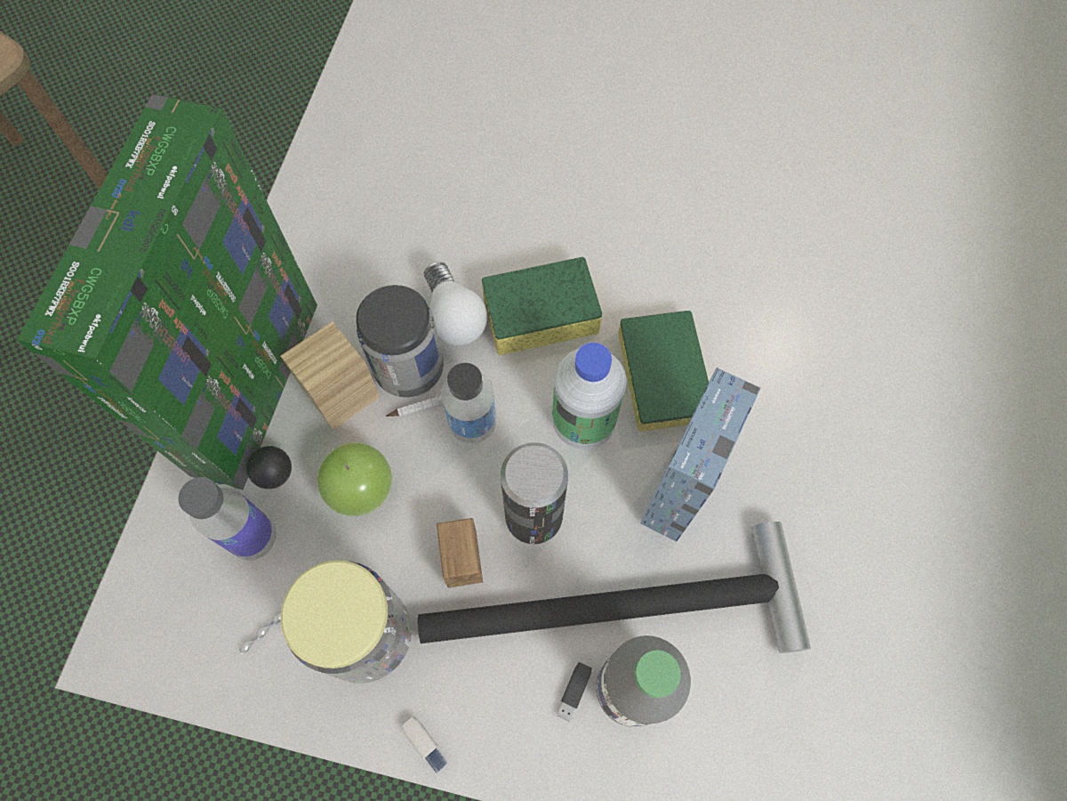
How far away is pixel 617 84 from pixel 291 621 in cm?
69.5

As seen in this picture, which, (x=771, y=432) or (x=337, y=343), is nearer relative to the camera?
(x=337, y=343)

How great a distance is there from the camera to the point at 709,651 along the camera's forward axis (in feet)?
2.36

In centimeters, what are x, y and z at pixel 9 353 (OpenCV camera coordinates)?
(-101.5, -9.0, 160.3)

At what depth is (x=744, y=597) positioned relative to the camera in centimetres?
71.5

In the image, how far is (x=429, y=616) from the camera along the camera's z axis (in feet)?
2.33

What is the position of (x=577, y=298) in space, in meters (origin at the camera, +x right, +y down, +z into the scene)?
(0.043, -0.099, 0.807)

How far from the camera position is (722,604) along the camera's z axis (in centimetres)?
71.6

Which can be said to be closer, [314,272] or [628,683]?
[628,683]

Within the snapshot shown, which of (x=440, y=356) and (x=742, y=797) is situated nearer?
(x=742, y=797)

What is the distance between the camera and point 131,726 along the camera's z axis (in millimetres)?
1346

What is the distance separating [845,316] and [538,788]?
0.54 m

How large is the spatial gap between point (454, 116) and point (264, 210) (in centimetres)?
33.5

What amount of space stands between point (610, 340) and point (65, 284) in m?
0.49

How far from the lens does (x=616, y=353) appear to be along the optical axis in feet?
2.72

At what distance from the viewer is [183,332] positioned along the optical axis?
60.6cm

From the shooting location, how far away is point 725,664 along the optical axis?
71.6 cm
